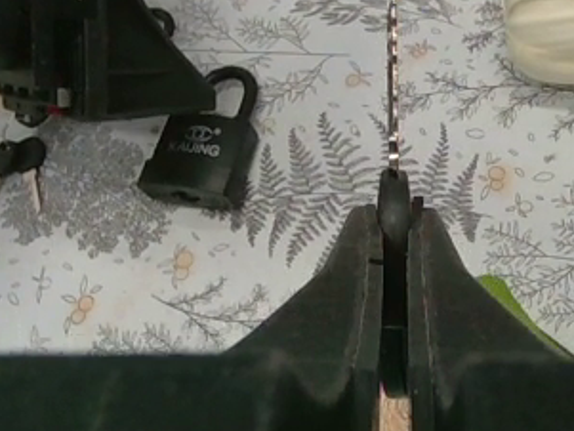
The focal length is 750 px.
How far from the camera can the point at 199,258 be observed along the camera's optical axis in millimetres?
431

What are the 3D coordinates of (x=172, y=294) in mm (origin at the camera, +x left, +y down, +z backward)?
(60, 42, -429)

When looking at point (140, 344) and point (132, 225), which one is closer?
point (140, 344)

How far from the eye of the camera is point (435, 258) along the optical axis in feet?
0.372

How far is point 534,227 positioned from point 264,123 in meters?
0.172

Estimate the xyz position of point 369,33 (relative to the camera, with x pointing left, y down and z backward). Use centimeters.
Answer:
(-4.9, -11.1, -44.7)

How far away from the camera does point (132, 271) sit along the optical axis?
44.3 cm

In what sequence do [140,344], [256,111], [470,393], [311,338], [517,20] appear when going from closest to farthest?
[470,393] < [311,338] < [517,20] < [140,344] < [256,111]

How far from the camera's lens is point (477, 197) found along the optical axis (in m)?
0.383

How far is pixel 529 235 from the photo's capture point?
1.202 ft

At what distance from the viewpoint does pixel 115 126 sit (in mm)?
488

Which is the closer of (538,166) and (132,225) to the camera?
(538,166)

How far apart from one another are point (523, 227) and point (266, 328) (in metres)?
0.304

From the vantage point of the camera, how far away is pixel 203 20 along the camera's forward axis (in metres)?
0.498

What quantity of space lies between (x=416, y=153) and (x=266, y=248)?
0.317ft

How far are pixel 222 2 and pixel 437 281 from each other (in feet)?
1.399

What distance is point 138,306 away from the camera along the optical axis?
1.424 feet
